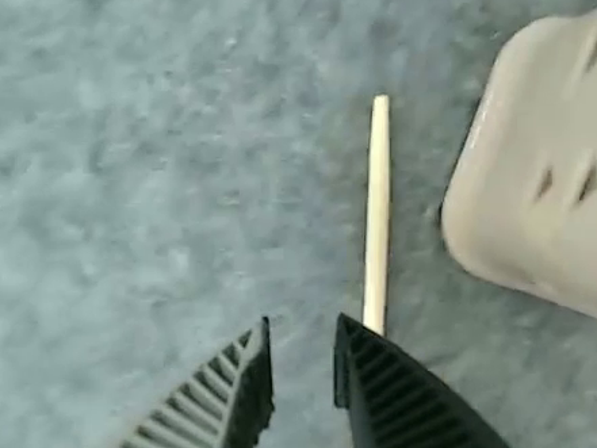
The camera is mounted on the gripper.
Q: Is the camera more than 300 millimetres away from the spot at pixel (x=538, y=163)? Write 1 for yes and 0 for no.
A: 0
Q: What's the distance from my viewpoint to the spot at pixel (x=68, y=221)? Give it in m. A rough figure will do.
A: Approximately 0.17 metres.
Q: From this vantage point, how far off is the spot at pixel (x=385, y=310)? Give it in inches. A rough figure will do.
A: 7 inches from the camera.
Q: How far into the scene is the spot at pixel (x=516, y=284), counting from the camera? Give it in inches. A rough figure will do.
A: 6 inches.
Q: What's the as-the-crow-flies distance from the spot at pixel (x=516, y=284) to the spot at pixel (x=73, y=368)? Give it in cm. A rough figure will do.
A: Roughly 12 centimetres in a straight line.
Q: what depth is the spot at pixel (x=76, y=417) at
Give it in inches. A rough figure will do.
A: It's about 7 inches away.
